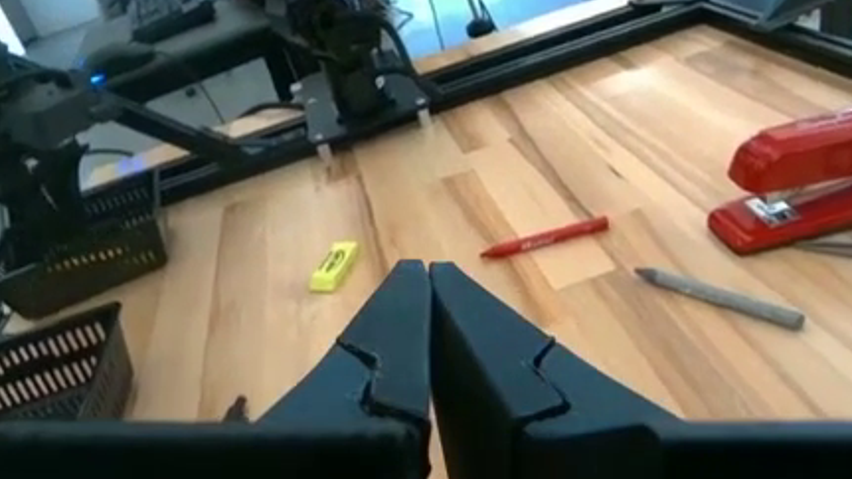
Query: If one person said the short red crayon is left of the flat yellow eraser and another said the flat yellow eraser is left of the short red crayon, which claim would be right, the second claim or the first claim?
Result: The second claim.
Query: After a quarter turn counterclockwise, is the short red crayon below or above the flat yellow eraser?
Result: Above.
